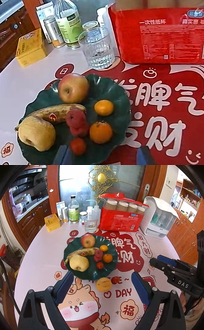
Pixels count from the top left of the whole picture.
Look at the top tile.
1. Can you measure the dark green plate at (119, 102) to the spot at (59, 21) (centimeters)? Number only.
33.0
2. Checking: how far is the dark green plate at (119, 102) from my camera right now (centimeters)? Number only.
36.3
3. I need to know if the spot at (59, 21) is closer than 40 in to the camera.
Yes
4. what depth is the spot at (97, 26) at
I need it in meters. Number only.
0.555
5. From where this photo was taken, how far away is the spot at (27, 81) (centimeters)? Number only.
54.0
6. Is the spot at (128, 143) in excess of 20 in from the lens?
No
